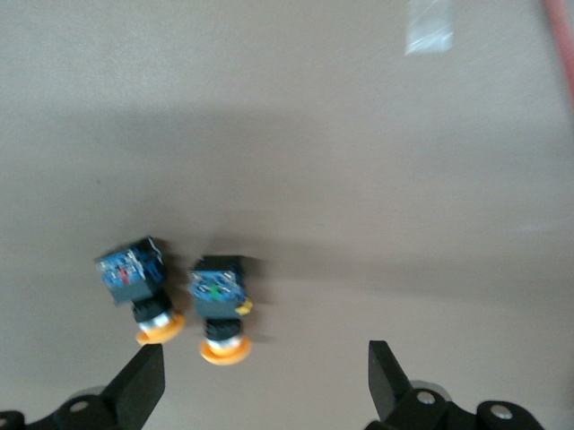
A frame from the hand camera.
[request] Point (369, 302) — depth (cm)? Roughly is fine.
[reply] 27
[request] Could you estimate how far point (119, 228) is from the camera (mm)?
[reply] 273
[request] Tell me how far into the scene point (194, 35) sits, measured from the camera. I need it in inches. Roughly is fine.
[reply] 9
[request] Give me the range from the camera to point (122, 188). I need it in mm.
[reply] 261
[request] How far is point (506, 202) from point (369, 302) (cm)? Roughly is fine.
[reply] 12
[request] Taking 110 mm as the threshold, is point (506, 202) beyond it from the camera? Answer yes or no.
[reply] yes
